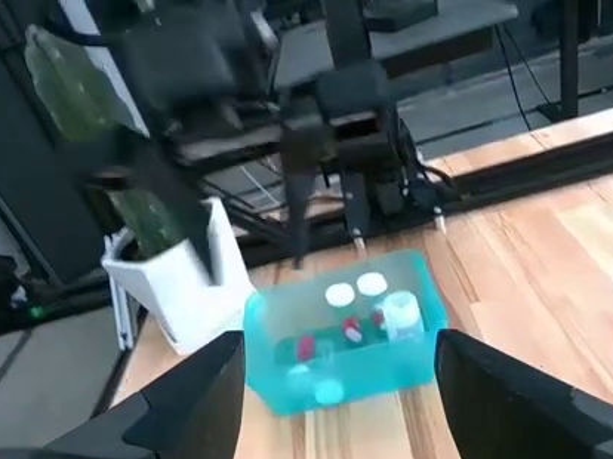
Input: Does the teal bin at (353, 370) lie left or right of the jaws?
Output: right
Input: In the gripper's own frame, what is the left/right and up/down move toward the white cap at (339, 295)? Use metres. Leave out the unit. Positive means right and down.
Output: [0.026, 0.136]
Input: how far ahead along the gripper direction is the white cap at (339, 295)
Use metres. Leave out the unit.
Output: 0.334
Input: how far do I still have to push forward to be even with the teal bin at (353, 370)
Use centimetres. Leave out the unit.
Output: 25.4
